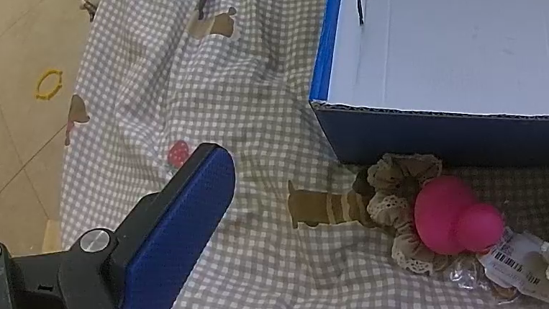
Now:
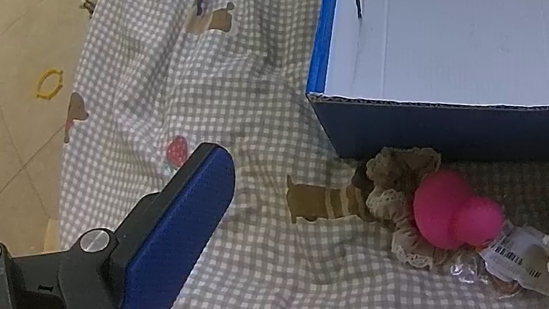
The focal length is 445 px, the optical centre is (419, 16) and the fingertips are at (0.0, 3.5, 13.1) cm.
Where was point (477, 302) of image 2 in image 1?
[477, 308]
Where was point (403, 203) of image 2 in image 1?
[404, 209]
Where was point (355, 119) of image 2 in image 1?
[358, 127]
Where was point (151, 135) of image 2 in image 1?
[152, 138]
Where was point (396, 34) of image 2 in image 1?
[398, 40]
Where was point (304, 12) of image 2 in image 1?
[306, 17]
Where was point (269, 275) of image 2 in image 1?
[270, 279]
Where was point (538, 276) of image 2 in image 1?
[537, 283]
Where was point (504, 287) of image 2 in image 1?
[503, 293]
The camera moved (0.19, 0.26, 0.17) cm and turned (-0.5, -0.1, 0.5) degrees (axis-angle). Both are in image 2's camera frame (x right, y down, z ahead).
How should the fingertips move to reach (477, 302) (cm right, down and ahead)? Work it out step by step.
Same point in image 1: (477, 308)
Lens distortion: too large to triangulate
Depth by eye ≈ 19.9 cm
Right of the camera ≈ 3.1 cm
Down from the camera ≈ 15.1 cm
From the fingertips = (right, down, depth) − fingertips = (3.1, 15.1, 19.9) − (0.0, 3.5, 13.1) = (3.1, 11.6, 6.8) cm
Between the fingers? no
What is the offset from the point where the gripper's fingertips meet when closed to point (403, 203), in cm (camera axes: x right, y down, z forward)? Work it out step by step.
Same point in image 1: (404, 209)
Lens distortion: too large to triangulate
Depth by eye ≈ 23.5 cm
Right of the camera ≈ -0.9 cm
Down from the camera ≈ 10.5 cm
From the fingertips = (right, down, depth) − fingertips = (-0.9, 10.5, 23.5) − (0.0, 3.5, 13.1) = (-0.9, 7.0, 10.4) cm
Between the fingers? no
